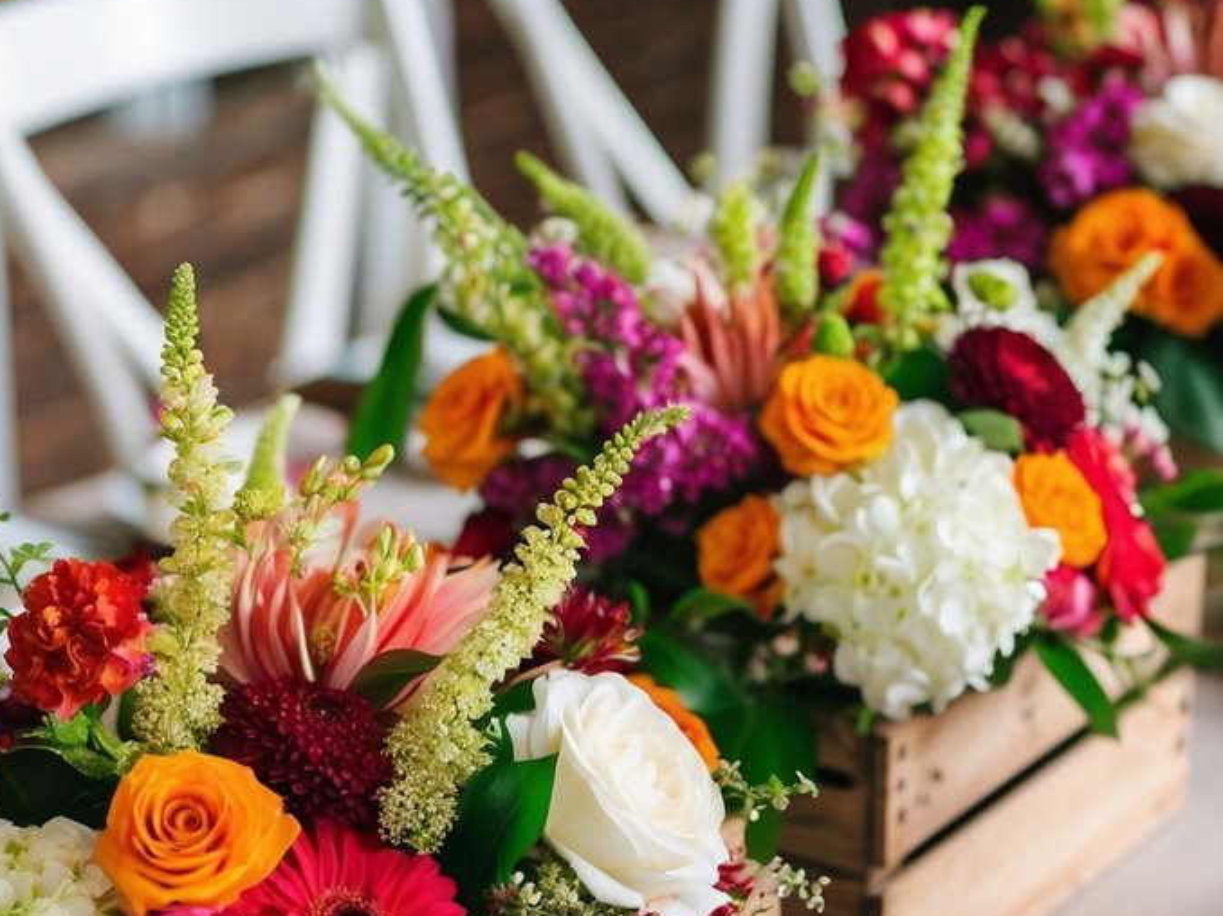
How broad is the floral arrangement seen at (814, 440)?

about 1.5 ft

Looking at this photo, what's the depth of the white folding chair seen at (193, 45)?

about 8.7 ft

